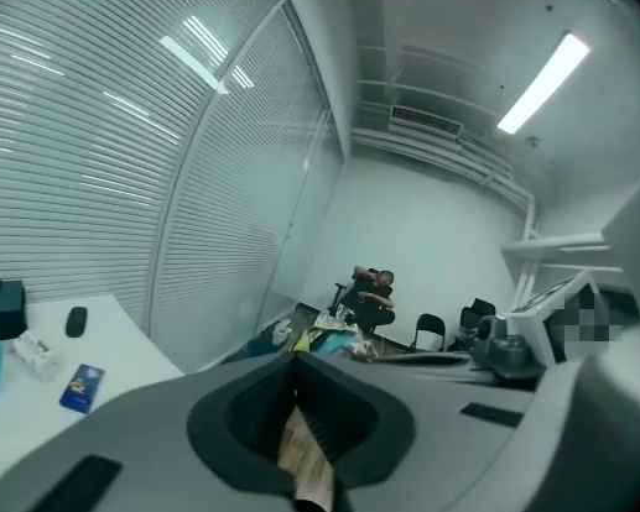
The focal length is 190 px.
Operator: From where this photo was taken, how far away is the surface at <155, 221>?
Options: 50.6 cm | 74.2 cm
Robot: 50.6 cm
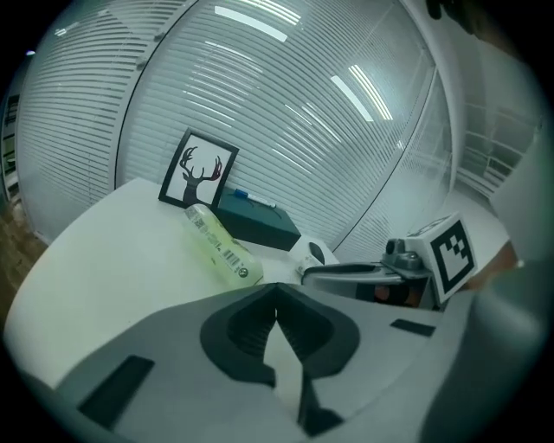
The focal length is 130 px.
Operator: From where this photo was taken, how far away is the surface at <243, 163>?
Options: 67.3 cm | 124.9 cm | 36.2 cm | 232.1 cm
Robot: 36.2 cm
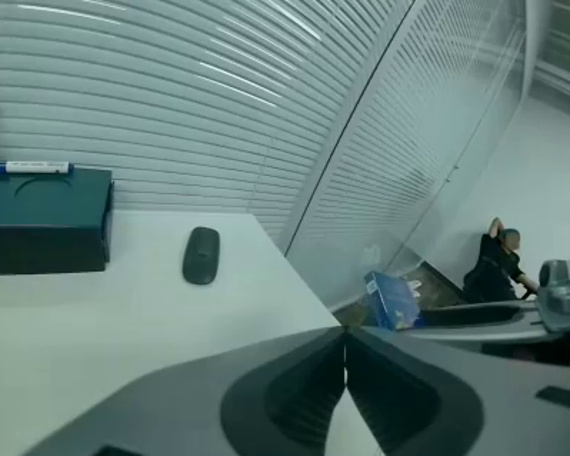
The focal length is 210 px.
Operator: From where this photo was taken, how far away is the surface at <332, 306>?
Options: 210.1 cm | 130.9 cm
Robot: 130.9 cm
